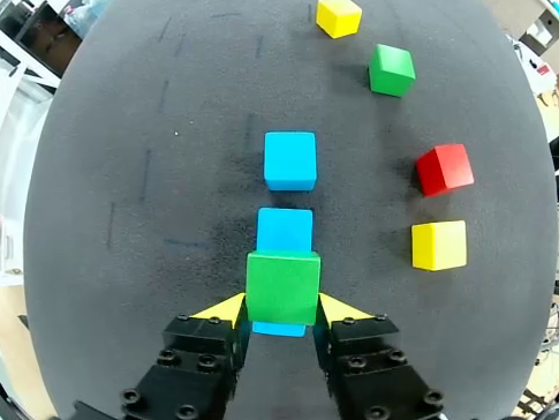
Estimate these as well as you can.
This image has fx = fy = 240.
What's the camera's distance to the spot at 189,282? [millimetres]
163 mm
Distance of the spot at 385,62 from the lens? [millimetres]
146 mm
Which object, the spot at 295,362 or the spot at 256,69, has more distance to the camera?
The spot at 256,69
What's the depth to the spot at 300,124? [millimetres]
174 mm
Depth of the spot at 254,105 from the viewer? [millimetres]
178 mm
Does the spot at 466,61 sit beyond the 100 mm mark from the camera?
Yes
